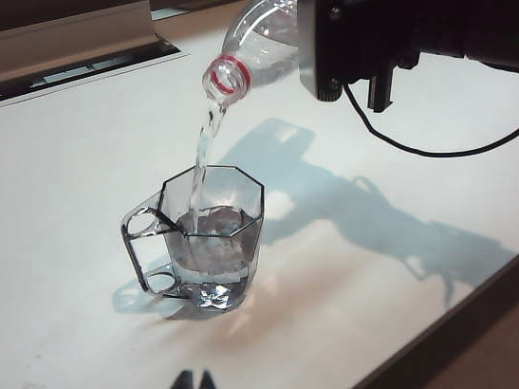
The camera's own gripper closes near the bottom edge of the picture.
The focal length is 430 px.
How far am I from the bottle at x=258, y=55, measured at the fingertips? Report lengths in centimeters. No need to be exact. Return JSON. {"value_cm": 27}
